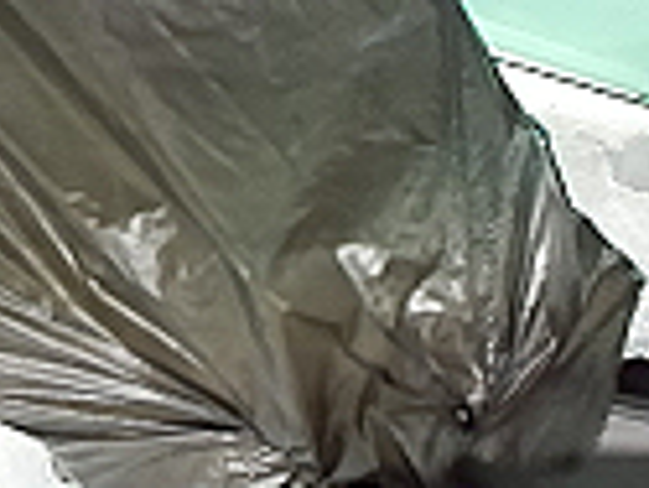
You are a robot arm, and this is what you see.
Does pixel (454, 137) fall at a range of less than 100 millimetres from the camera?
nope
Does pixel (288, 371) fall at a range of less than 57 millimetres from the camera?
nope
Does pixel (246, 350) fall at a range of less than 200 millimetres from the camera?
yep
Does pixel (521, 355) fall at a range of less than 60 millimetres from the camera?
nope
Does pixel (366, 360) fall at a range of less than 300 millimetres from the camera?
yep
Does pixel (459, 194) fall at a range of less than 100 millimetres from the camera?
nope
